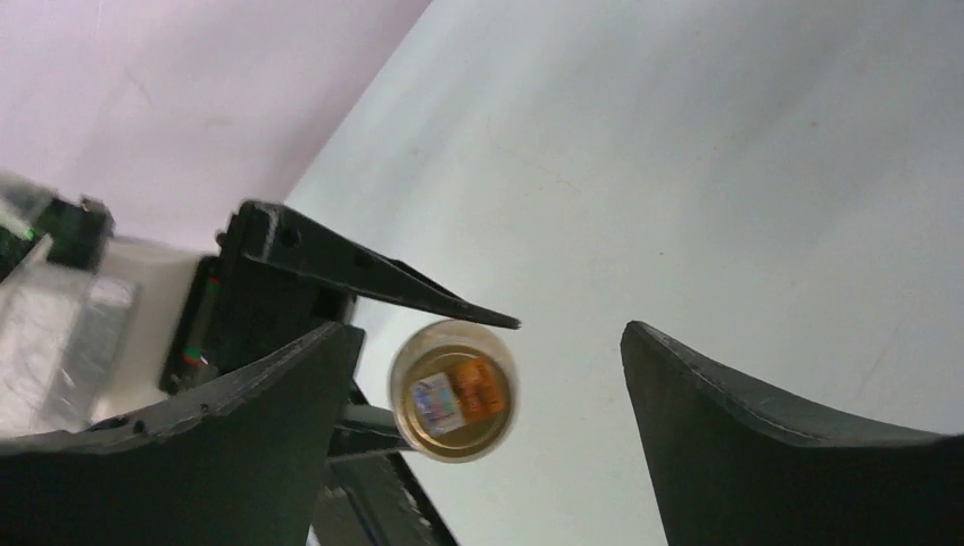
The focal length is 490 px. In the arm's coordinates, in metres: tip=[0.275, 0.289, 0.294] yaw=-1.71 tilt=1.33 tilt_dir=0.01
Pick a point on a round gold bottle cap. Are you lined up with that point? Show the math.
Round gold bottle cap: pixel (453, 369)
Spot straight below the gripper: (671, 422)
Error right in the image ≈ -0.016 m
Error up in the image ≈ -0.008 m (measured parallel to the ground, though from here the point appears above the landing spot)
Image right, in the arm's axes = (cos(yaw), sin(yaw)) = (cos(-1.71), sin(-1.71)) = (-0.139, -0.990)
Image up, in the arm's axes = (-sin(yaw), cos(yaw)) = (0.990, -0.139)
Move = error right × image right + error up × image up = -0.016 × (-0.139, -0.990) + (-0.008) × (0.990, -0.139) = (-0.006, 0.017) m
Target = tip + move = (0.275, 0.289) + (-0.006, 0.017) = (0.269, 0.306) m
Distance to move = √((-0.006)² + 0.017²) = 0.018 m
Lined up (within 0.02 m)? 0.018 < 0.02, so yes
